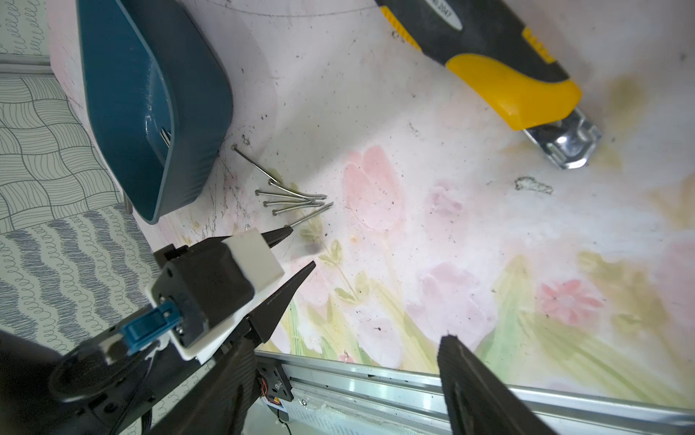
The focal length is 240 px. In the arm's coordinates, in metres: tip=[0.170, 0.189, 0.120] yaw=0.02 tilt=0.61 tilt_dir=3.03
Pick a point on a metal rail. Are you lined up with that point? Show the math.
Metal rail: at (414, 380)
Where the gripper would land, going straight down: (432, 236)
Gap right in the image ~ 0.001 m
Gap up in the image ~ -0.150 m
Image right, in the arm's axes = (cos(yaw), sin(yaw)) = (cos(0.02), sin(0.02)) = (1.000, 0.020)
Image up, in the arm's axes = (-sin(yaw), cos(yaw)) = (-0.020, 1.000)
Move = gap right * image right + gap up * image up = 0.001 * (1.000, 0.020) + (-0.150) * (-0.020, 1.000) = (0.004, -0.150) m
Target = tip + move = (0.170, 0.189) + (0.004, -0.150) = (0.174, 0.039) m
Distance to move = sqrt(0.004**2 + (-0.150)**2) = 0.150 m
Lined up (within 0.02 m)? 0.150 >= 0.02, so no
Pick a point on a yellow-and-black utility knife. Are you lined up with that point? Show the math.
Yellow-and-black utility knife: at (508, 75)
Where the gripper would land, going straight down: (432, 236)
Gap right in the image ~ 0.028 m
Gap up in the image ~ 0.095 m
Image right, in the arm's axes = (cos(yaw), sin(yaw)) = (cos(0.02), sin(0.02)) = (1.000, 0.020)
Image up, in the arm's axes = (-sin(yaw), cos(yaw)) = (-0.020, 1.000)
Move = gap right * image right + gap up * image up = 0.028 * (1.000, 0.020) + 0.095 * (-0.020, 1.000) = (0.026, 0.096) m
Target = tip + move = (0.170, 0.189) + (0.026, 0.096) = (0.196, 0.285) m
Distance to move = sqrt(0.026**2 + 0.096**2) = 0.099 m
Lined up (within 0.02 m)? 0.099 >= 0.02, so no
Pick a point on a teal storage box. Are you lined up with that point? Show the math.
Teal storage box: at (151, 94)
Where the gripper would land, going straight down: (432, 236)
Gap right in the image ~ -0.390 m
Gap up in the image ~ 0.096 m
Image right, in the arm's axes = (cos(yaw), sin(yaw)) = (cos(0.02), sin(0.02)) = (1.000, 0.020)
Image up, in the arm's axes = (-sin(yaw), cos(yaw)) = (-0.020, 1.000)
Move = gap right * image right + gap up * image up = -0.390 * (1.000, 0.020) + 0.096 * (-0.020, 1.000) = (-0.392, 0.088) m
Target = tip + move = (0.170, 0.189) + (-0.392, 0.088) = (-0.222, 0.277) m
Distance to move = sqrt((-0.392)**2 + 0.088**2) = 0.402 m
Lined up (within 0.02 m)? 0.402 >= 0.02, so no
